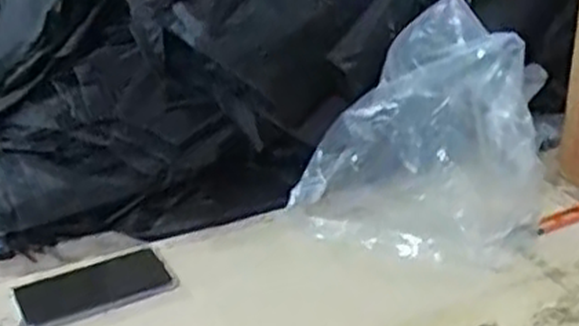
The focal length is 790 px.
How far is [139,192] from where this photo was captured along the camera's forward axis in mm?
865

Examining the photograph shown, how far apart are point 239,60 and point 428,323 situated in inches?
14.96

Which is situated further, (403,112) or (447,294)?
(403,112)

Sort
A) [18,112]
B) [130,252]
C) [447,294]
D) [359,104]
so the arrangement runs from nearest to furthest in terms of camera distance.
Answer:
[447,294] → [130,252] → [359,104] → [18,112]

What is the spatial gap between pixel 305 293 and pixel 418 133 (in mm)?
233

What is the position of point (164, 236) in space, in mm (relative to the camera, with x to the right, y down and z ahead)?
(-137, 81, 852)

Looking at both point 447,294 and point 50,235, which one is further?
point 50,235

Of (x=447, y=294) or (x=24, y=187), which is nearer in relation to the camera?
(x=447, y=294)

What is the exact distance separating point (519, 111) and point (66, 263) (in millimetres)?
508

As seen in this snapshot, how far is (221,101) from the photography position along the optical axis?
2.972 feet

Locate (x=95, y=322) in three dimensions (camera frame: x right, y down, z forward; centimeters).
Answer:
(-18.6, 15.3, 73.6)

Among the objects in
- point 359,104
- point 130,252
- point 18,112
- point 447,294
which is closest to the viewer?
point 447,294

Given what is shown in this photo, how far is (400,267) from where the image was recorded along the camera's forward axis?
77.8cm

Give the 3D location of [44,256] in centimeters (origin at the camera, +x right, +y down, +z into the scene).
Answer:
(-27.2, 10.3, 84.8)

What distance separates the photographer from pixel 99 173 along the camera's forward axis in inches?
33.43

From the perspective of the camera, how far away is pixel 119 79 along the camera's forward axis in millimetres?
913

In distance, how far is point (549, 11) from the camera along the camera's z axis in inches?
40.40

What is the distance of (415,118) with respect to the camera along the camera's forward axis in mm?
876

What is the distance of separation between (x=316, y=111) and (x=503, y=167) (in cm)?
23.0

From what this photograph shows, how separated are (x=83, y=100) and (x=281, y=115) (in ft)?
0.78

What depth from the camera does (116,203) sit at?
0.86m

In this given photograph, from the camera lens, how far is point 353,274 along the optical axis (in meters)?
0.78

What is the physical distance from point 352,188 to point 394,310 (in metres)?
0.16
